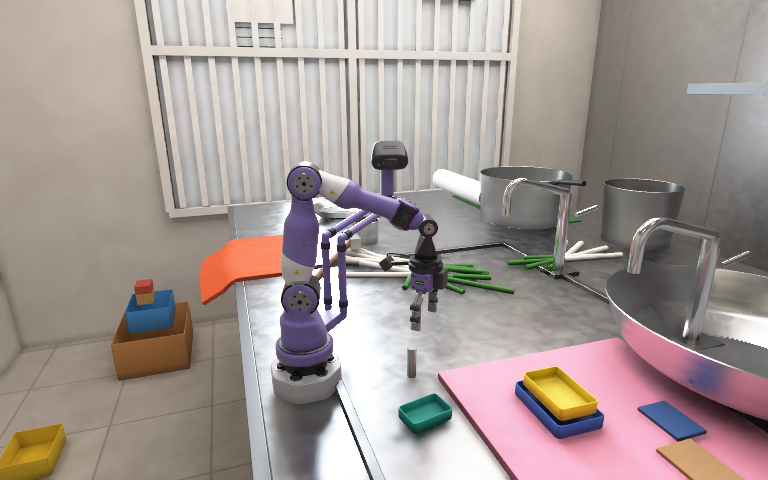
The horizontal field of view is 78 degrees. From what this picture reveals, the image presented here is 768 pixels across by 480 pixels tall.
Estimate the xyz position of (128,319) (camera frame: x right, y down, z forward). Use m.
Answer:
(-1.374, 0.427, 2.530)

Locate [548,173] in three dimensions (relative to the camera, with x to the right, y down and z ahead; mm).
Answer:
(823, -333, 2356)

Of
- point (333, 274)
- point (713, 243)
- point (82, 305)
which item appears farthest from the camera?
point (82, 305)

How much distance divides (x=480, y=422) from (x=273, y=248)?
3.861 ft

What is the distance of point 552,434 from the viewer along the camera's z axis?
0.830 m

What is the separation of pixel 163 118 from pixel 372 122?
1266 millimetres

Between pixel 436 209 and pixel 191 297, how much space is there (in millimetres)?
1742

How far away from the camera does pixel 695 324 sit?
1126 mm

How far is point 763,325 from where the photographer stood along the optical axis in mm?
1175

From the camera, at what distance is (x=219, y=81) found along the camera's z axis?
9.053 feet

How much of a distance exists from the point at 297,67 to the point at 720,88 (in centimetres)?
220.8

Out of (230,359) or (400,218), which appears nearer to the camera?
(400,218)

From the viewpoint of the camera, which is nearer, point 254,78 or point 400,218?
point 400,218

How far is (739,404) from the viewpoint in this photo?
805 mm

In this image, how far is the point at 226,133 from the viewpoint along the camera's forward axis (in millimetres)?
2853

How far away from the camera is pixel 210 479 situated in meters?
1.881

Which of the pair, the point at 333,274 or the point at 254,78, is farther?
the point at 254,78

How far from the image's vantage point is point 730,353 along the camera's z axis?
3.579 feet

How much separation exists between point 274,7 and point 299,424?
2531 millimetres

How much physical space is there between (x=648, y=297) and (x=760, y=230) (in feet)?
6.236

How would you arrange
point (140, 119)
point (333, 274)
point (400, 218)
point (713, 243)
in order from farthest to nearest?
point (140, 119)
point (333, 274)
point (713, 243)
point (400, 218)

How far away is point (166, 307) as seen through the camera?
2577mm

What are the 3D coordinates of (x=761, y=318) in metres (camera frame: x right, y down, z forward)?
(0.954, 0.198, 1.189)
